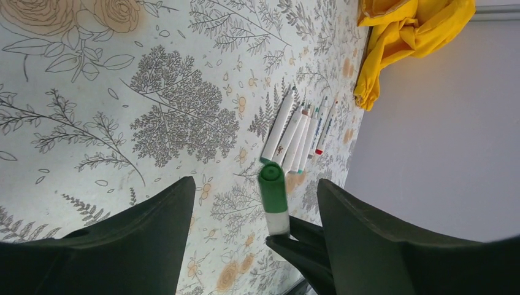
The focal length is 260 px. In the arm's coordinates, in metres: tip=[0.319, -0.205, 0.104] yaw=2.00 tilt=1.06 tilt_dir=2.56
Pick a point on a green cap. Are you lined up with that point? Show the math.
Green cap: at (271, 181)
Where the gripper would land, going straight down: (151, 147)
Error right in the picture ≈ -0.022 m, ignoring height (the point only appears right of the landing spot because of the viewpoint)
Error up in the picture ≈ 0.018 m, ignoring height (the point only appears below the landing spot because of the viewpoint)
Picture right, in the arm's axes = (cos(yaw), sin(yaw)) = (cos(2.00), sin(2.00)) = (-0.416, 0.909)
Picture up, in the arm's axes = (-sin(yaw), cos(yaw)) = (-0.909, -0.416)
Move = error right · picture right + error up · picture up = -0.022 · (-0.416, 0.909) + 0.018 · (-0.909, -0.416) = (-0.007, -0.027) m
Target = tip + move = (0.319, -0.205) + (-0.007, -0.027) = (0.312, -0.232) m
Length of the move = √((-0.007)² + (-0.027)²) = 0.028 m
Lined up (within 0.02 m)? 0.028 ≥ 0.02, so no
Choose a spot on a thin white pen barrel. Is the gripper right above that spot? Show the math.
Thin white pen barrel: at (273, 138)
Where the gripper would land, going straight down: (151, 147)
Error right in the picture ≈ 0.170 m
Error up in the picture ≈ -0.042 m, ignoring height (the point only appears above the landing spot because of the viewpoint)
Picture right, in the arm's axes = (cos(yaw), sin(yaw)) = (cos(2.00), sin(2.00)) = (-0.416, 0.909)
Picture up, in the arm's axes = (-sin(yaw), cos(yaw)) = (-0.909, -0.416)
Move = error right · picture right + error up · picture up = 0.170 · (-0.416, 0.909) + (-0.042) · (-0.909, -0.416) = (-0.033, 0.172) m
Target = tip + move = (0.319, -0.205) + (-0.033, 0.172) = (0.286, -0.033) m
Length of the move = √((-0.033)² + 0.172²) = 0.175 m
Lined up (within 0.02 m)? 0.175 ≥ 0.02, so no
